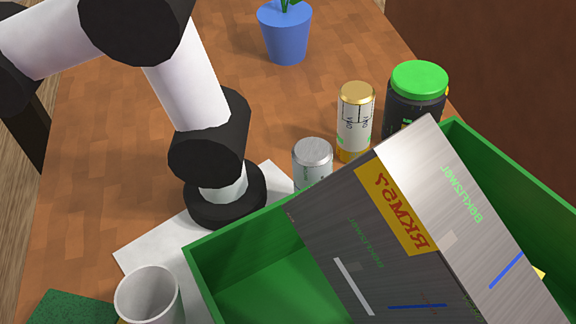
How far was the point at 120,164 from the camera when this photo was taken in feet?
2.491

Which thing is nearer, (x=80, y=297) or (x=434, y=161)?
(x=434, y=161)

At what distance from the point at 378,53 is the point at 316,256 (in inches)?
24.79

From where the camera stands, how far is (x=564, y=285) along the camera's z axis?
0.555 metres

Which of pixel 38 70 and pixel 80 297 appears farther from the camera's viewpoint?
pixel 80 297

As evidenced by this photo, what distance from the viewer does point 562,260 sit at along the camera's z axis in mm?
542

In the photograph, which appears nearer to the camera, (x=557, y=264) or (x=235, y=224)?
(x=235, y=224)

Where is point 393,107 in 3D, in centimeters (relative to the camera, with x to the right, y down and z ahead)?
(15.9, -8.3, 68.0)

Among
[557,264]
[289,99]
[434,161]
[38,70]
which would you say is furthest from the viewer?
[289,99]

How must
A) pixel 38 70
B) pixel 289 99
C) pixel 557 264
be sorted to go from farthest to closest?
pixel 289 99, pixel 557 264, pixel 38 70

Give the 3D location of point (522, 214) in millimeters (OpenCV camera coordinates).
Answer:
(297, 66, 568)

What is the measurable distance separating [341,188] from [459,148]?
0.356m

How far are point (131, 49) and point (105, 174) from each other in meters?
0.366

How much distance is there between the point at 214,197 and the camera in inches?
24.84

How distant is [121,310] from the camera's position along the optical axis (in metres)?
0.497

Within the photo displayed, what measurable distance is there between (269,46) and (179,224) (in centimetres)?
41.7

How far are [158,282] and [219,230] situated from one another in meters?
0.111

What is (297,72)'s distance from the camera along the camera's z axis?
0.904 m

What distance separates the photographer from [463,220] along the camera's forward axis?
29.3cm

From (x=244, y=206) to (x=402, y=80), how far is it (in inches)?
11.64

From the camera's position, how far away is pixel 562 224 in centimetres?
51.8

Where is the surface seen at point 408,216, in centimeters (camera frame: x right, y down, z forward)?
(7.7, 3.5, 28.7)

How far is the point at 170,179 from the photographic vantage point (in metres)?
0.729
